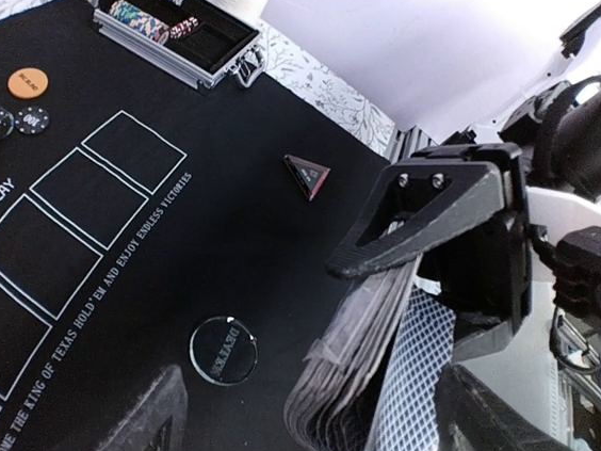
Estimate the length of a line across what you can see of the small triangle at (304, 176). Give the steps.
Actual size ≈ 5.1 cm
Endpoints: (286, 166), (321, 185)
Size in pixels = √((321 - 286)² + (185 - 166)²) = 40 px
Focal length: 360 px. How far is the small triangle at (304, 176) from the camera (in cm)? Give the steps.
Distance = focal length × actual size / size in pixels = 360 × 5.1 / 40 = 45.9 cm
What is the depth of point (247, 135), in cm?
45.6
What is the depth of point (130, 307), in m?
0.264
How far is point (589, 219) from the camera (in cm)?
12.6
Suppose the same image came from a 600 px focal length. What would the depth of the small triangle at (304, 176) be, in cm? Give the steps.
Distance = focal length × actual size / size in pixels = 600 × 5.1 / 40 = 76.5 cm
